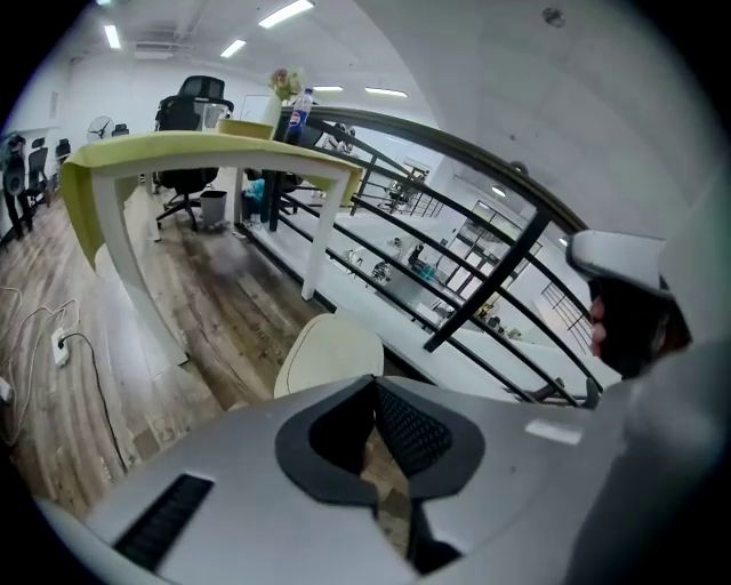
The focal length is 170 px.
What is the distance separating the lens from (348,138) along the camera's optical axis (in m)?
1.271

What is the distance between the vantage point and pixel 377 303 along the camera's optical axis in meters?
1.082

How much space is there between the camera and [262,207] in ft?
3.906

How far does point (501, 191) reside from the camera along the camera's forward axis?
14.674 feet

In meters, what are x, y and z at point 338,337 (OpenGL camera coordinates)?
(-0.076, -0.120, -0.434)

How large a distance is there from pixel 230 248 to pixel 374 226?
196.9 centimetres

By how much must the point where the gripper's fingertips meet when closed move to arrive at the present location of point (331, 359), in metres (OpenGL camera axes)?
(-0.092, -0.104, -0.268)

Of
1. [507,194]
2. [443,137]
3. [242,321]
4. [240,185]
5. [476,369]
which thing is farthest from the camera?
[507,194]

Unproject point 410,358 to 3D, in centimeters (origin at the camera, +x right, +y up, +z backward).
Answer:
(22.0, -34.7, -84.9)

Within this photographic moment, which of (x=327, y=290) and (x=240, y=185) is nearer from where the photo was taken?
(x=327, y=290)

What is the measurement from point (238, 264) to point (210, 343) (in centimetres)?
59.9

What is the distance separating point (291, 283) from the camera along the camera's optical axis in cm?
104.6

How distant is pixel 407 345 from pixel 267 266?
40.43 inches

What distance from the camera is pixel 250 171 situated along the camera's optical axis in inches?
48.80

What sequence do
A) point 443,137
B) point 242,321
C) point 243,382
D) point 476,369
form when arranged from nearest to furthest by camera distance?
point 443,137 → point 243,382 → point 242,321 → point 476,369

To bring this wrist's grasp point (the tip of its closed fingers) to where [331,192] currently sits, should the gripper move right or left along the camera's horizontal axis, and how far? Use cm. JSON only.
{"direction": "left", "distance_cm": 15.5}

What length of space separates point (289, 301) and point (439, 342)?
2.825 feet

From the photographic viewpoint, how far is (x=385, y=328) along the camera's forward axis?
3.101 feet

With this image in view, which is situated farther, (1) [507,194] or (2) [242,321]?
(1) [507,194]

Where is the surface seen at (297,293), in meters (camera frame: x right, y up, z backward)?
(-0.432, -0.010, -1.011)

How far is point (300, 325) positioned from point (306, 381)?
59.2 cm

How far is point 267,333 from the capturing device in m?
0.754

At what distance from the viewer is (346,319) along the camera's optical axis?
0.471m

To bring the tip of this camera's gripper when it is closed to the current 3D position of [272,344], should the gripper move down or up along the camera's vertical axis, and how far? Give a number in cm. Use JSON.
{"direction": "down", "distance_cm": 19.3}

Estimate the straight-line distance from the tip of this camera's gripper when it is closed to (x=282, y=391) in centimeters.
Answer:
28.2

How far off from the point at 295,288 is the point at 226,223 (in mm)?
1020

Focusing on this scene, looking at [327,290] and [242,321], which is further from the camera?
[327,290]
